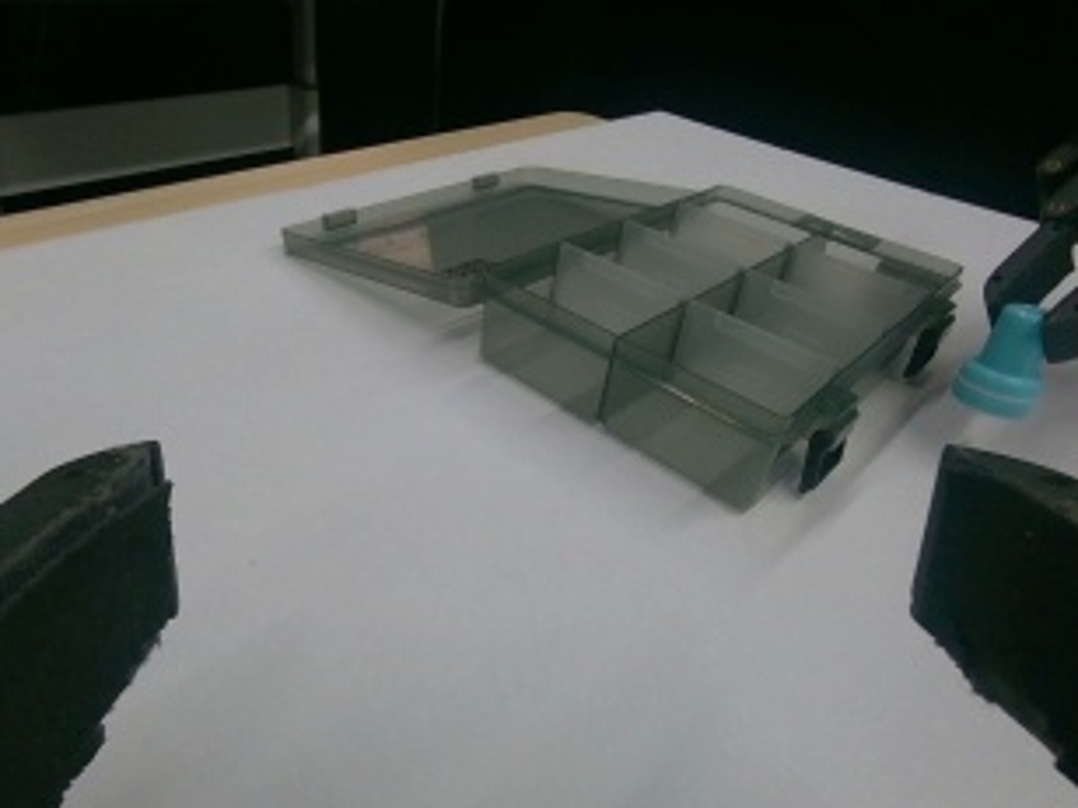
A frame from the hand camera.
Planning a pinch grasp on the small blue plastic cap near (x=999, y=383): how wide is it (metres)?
0.022
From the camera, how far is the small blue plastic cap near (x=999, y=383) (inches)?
10.8
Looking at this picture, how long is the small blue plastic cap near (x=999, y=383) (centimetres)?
3.8
